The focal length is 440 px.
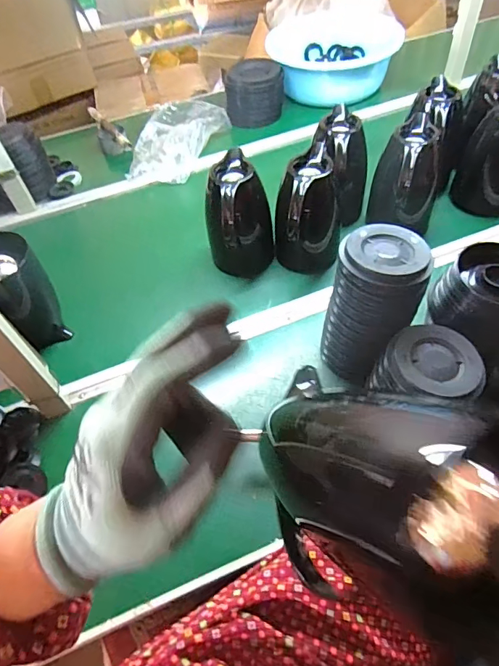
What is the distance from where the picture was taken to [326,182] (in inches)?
30.50

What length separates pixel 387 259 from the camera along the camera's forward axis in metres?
0.578

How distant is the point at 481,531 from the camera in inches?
10.06

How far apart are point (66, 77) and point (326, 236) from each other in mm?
1418

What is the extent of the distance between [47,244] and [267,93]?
28.41 inches

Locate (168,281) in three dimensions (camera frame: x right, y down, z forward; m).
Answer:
(-0.218, -0.140, 1.187)

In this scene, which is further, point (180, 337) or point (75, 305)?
point (75, 305)

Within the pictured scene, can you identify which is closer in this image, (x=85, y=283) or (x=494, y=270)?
(x=494, y=270)

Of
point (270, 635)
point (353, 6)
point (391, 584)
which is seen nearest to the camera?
point (391, 584)

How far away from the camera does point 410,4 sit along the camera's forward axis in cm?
174.4

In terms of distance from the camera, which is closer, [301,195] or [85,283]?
[301,195]

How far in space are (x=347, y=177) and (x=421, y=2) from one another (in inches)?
55.27

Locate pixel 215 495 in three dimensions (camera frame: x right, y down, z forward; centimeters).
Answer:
(-5.3, 25.6, 69.2)

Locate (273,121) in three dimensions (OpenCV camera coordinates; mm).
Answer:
(72, -631, 1314)

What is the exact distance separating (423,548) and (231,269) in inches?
26.95

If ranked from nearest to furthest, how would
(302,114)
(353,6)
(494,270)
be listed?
(494,270) < (302,114) < (353,6)

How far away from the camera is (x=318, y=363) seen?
2.480 ft

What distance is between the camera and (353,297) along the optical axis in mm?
622

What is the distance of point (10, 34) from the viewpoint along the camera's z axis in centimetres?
147.3

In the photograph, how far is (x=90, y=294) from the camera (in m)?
1.170

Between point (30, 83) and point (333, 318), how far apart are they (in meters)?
1.575

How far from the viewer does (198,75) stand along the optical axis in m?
1.687

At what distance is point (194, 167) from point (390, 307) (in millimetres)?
693
